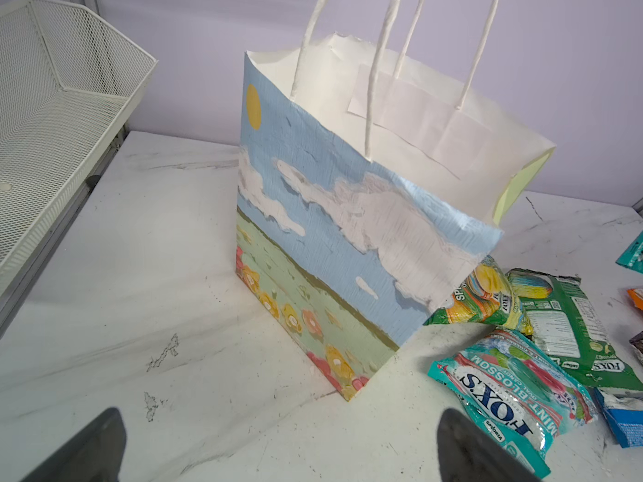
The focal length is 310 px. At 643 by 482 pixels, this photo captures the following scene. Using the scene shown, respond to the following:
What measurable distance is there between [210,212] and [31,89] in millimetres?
257

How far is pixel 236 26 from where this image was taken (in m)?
0.511

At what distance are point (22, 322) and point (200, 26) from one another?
0.484 m

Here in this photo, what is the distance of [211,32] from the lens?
1.681 ft

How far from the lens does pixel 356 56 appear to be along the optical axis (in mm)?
307

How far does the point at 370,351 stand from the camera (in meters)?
0.285

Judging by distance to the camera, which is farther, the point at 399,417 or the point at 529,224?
the point at 529,224

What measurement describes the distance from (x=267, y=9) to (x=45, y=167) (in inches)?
15.60

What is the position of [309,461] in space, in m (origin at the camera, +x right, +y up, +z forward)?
(-0.014, -0.206, 0.305)

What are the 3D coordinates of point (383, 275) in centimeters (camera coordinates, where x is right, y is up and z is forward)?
(4.4, -2.4, 23.5)

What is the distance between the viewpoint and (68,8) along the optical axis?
1.066 ft

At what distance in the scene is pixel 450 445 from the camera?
92mm

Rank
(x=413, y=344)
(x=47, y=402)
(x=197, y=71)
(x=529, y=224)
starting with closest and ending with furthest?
(x=47, y=402) → (x=413, y=344) → (x=197, y=71) → (x=529, y=224)

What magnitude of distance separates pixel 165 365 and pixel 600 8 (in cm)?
78.7

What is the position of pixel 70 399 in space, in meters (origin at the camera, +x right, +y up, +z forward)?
(-0.253, -0.150, 0.280)

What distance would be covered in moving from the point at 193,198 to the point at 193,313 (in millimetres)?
203

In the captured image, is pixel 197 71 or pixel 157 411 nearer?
pixel 157 411

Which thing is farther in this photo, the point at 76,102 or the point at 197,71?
the point at 197,71

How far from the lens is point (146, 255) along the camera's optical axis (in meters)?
0.405

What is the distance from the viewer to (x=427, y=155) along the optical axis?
0.337m

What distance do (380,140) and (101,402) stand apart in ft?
1.275

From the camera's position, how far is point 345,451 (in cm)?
32.0

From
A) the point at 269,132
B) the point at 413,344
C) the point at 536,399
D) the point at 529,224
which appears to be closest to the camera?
the point at 269,132
